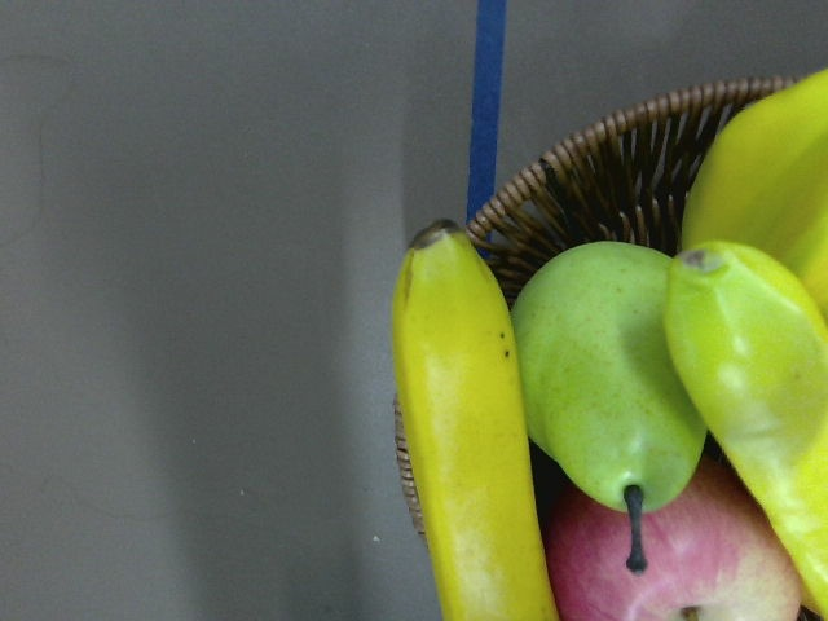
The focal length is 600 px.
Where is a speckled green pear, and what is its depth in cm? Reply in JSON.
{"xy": [611, 413], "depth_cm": 15.6}
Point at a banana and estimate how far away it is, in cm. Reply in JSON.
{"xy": [456, 361], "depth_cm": 15.9}
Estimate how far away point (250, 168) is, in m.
0.23
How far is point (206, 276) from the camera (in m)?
0.24
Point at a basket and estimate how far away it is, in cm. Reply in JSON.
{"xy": [613, 181], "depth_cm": 20.0}
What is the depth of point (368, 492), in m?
0.27
